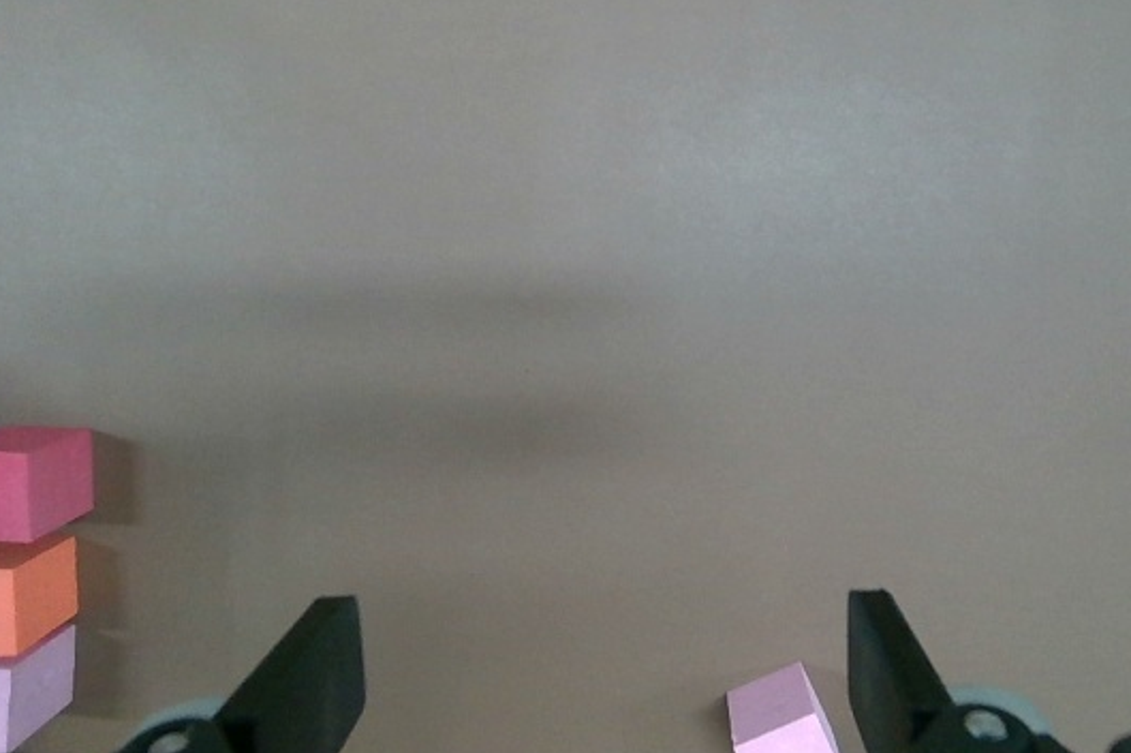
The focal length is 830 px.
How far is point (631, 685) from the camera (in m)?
0.601
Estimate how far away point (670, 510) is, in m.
0.588
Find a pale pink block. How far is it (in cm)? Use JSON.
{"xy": [22, 692], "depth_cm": 54.9}
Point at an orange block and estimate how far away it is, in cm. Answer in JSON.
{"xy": [22, 582], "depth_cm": 54.1}
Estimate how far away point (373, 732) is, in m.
0.604
